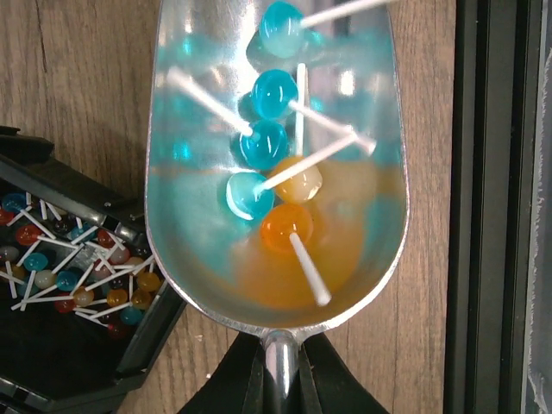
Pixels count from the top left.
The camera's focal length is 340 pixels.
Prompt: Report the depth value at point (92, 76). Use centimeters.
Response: approx. 24.3 cm

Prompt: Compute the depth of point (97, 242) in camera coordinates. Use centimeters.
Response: approx. 24.9 cm

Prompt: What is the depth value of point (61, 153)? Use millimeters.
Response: approx. 248 mm

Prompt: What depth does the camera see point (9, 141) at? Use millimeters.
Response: approx. 195 mm

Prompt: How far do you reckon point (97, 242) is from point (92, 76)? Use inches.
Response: approx. 4.8 in

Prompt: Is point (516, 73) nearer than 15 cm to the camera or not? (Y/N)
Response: N

